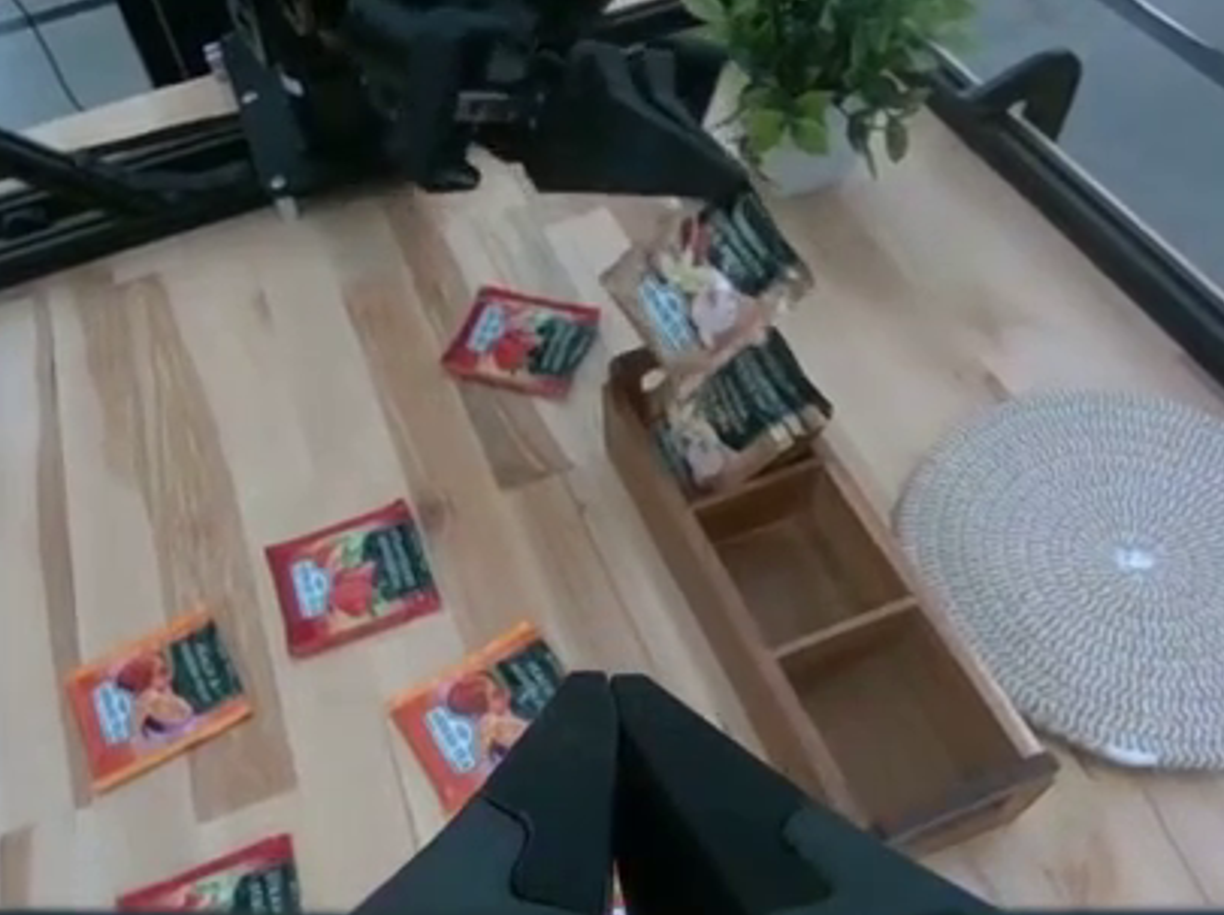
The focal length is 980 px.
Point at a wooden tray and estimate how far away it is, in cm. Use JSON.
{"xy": [890, 729], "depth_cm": 40.1}
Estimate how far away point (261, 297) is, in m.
0.601
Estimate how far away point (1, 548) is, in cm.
51.5
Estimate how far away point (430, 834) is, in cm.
40.5
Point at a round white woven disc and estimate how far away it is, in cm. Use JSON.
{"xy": [1146, 563], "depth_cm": 42.9}
